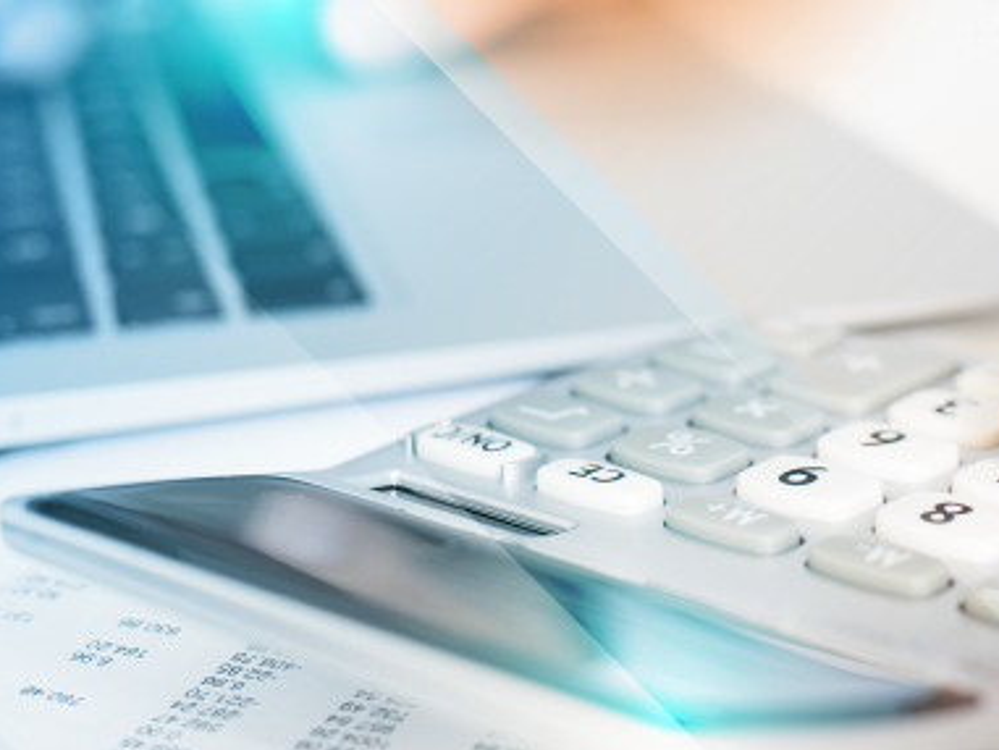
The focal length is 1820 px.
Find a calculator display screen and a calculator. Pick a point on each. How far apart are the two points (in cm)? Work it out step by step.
Calculator display screen: at (489, 604), depth ≈ 17.1 cm
Calculator: at (780, 559), depth ≈ 18.3 cm
Gap across the image ≈ 2.8 cm
Depth gap = 18.3 - 17.1 = 1.2 cm
Straight-line distance = sqrt(gap across the image^2 + depth gap^2) = sqrt(2.8^2 + 1.2^2) = 3.0 cm
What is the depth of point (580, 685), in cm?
15.8
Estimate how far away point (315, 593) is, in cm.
17.3
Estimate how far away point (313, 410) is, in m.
0.26
